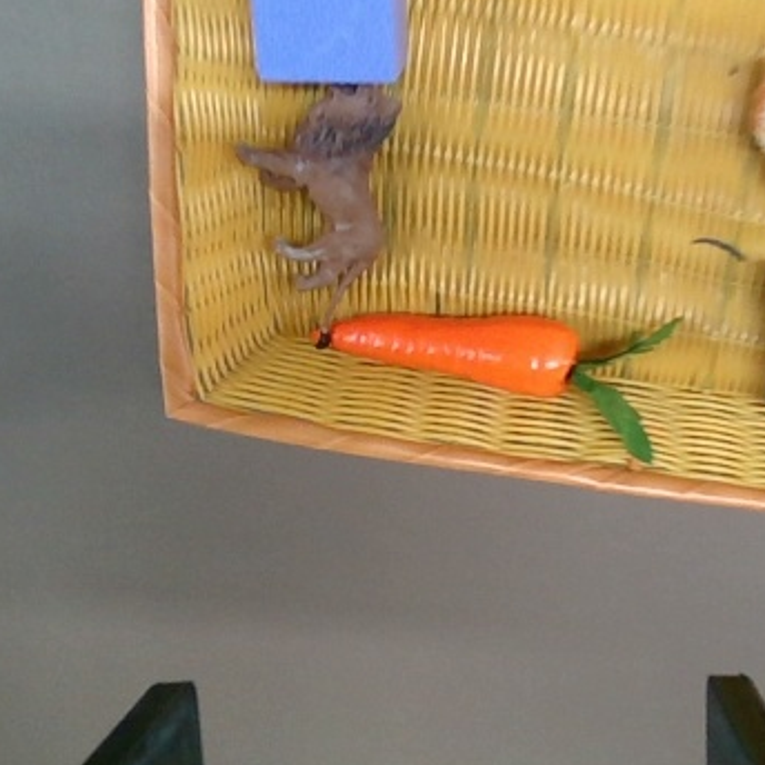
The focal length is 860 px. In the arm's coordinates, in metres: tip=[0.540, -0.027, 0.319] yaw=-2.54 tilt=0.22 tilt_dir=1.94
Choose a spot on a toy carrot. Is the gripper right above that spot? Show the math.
Toy carrot: at (517, 352)
Going straight down, the gripper lands at: (518, 294)
Gap right in the picture ~ 0.000 m
Gap up in the picture ~ -0.023 m
Picture right, in the arm's axes = (cos(yaw), sin(yaw)) = (cos(-2.54), sin(-2.54)) = (-0.824, -0.566)
Picture up, in the arm's axes = (-sin(yaw), cos(yaw)) = (0.566, -0.824)
Move = gap right * picture right + gap up * picture up = 0.000 * (-0.824, -0.566) + (-0.023) * (0.566, -0.824) = (-0.013, 0.019) m
New position = tip + move = (0.540, -0.027) + (-0.013, 0.019) = (0.527, -0.008) m
Length of the move = sqrt((-0.013)**2 + 0.019**2) = 0.023 m
Lined up (within 0.02 m)? 0.023 >= 0.02, so no
